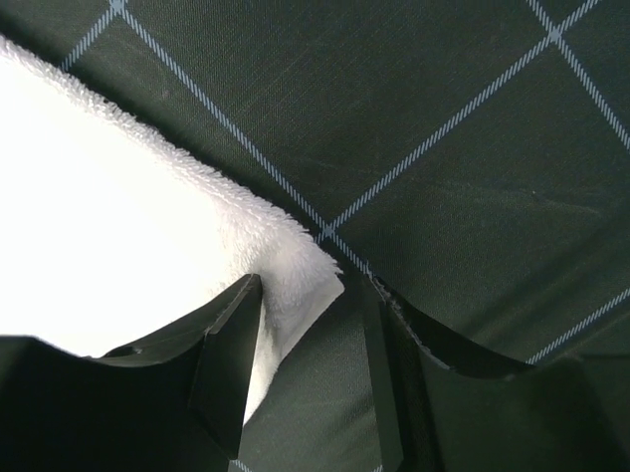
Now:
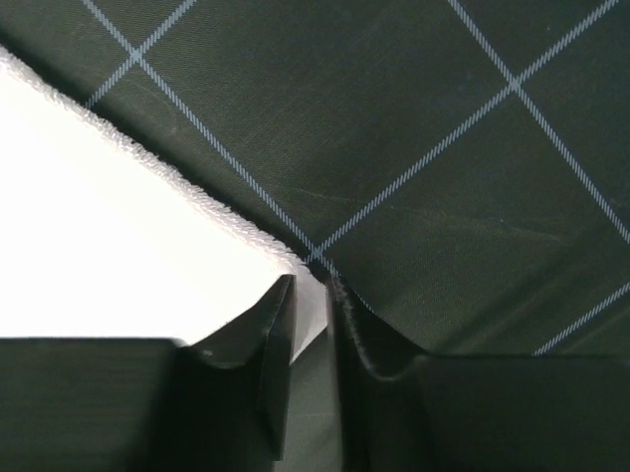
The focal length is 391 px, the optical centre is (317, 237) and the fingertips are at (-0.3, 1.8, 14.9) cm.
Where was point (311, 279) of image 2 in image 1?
[321, 259]
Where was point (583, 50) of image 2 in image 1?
out of view
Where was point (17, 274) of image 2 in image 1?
out of view
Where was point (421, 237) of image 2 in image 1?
[444, 212]
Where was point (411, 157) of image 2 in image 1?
[434, 122]
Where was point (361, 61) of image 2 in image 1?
[379, 9]
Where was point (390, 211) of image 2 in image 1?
[410, 183]
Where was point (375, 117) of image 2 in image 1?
[394, 75]
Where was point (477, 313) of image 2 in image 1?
[502, 293]
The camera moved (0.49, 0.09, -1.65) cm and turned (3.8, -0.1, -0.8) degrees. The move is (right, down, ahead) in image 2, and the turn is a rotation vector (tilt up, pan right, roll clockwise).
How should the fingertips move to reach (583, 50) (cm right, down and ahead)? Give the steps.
In image 1: out of view, so can't triangulate
Depth by eye ≈ 15.6 cm
Right of the camera ≈ 10.8 cm
Down from the camera ≈ -7.6 cm
Offset = (right, down, depth) - fingertips = (10.8, -7.6, 15.6) - (-0.3, 1.8, 14.9) = (11.1, -9.4, 0.7) cm
Between the fingers? no
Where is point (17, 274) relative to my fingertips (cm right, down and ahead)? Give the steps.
In image 1: out of view, so can't triangulate
Depth by eye ≈ 16.4 cm
Right of the camera = (x - centre x) × depth / focal length = (17 - 317) × 16.4 / 391 = -12.6 cm
Down from the camera = (y - centre y) × depth / focal length = (274 - 237) × 16.4 / 391 = 1.6 cm
Offset = (right, down, depth) - fingertips = (-12.6, 1.6, 16.4) - (-0.3, 1.8, 14.9) = (-12.3, -0.2, 1.5) cm
Between the fingers? no
